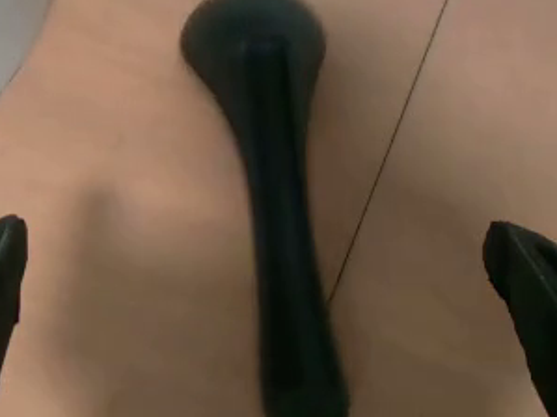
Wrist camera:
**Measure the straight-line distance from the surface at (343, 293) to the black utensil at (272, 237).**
About 0.029 m

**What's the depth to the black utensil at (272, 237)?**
About 0.179 m

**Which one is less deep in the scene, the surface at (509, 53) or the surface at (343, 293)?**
The surface at (343, 293)

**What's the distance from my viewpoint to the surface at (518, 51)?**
About 0.246 m

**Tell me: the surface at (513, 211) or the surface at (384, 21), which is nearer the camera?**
The surface at (513, 211)

